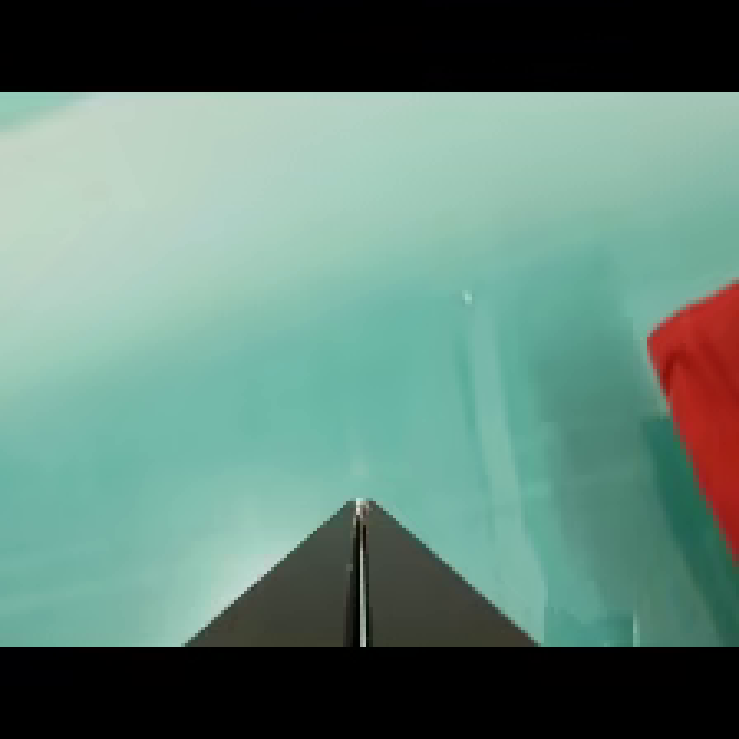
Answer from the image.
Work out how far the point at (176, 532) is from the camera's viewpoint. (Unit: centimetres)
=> About 47cm
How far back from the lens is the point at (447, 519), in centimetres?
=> About 42cm
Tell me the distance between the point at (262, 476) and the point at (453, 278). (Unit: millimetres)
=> About 168mm
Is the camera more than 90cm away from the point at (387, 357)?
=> Nope
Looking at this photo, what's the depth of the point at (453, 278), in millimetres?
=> About 459mm
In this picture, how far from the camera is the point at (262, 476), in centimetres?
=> About 46cm
